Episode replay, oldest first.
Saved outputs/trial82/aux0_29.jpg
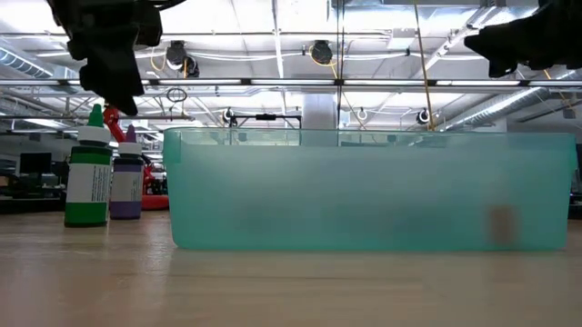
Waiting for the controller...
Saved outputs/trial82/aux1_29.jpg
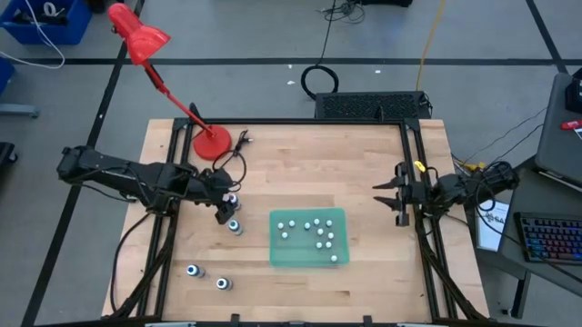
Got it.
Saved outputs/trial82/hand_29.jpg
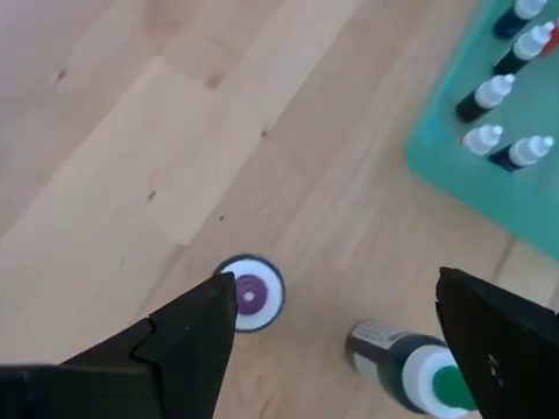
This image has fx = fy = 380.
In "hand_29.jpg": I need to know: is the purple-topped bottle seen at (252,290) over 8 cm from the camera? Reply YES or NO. YES.
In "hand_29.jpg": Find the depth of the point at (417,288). 25.4 cm.
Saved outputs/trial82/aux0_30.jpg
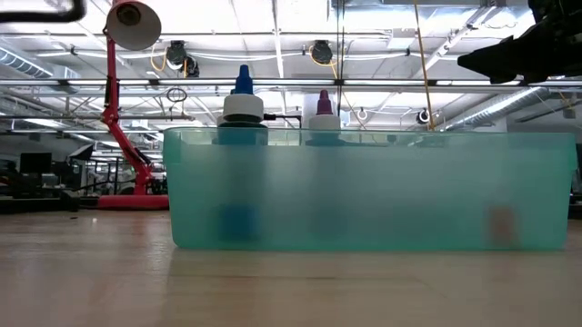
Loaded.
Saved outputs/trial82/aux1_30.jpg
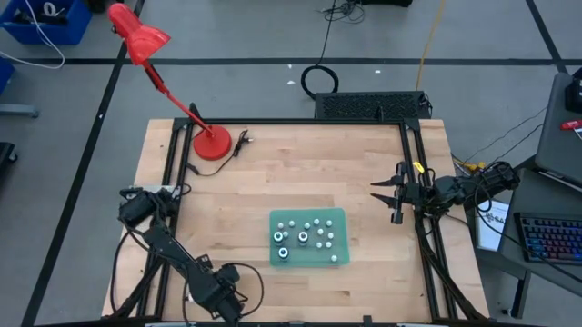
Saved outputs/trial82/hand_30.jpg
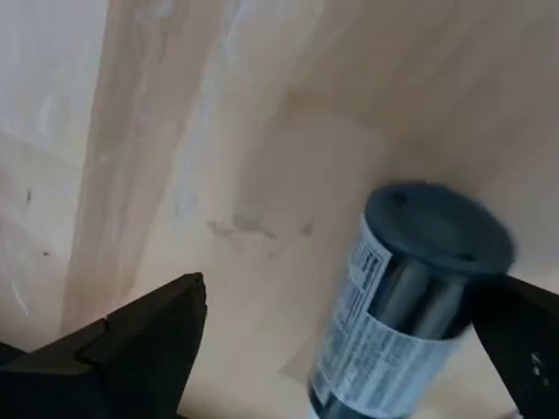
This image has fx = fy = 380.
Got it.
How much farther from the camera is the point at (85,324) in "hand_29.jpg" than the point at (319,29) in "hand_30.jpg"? 12.9 cm.
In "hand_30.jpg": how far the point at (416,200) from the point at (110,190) 10.8 cm.
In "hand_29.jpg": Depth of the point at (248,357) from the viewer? 23.4 cm.
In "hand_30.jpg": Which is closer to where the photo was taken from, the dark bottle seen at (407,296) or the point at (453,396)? The dark bottle seen at (407,296).
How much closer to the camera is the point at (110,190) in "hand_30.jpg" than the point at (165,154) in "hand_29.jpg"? 11.4 cm.
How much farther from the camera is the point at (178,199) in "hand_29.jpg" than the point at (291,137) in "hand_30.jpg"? 13.4 cm.
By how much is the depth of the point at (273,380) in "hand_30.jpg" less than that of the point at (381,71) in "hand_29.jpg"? 10.0 cm.
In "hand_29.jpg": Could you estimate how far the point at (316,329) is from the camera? 24.2 cm.
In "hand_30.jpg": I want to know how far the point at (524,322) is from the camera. 7.8 cm.
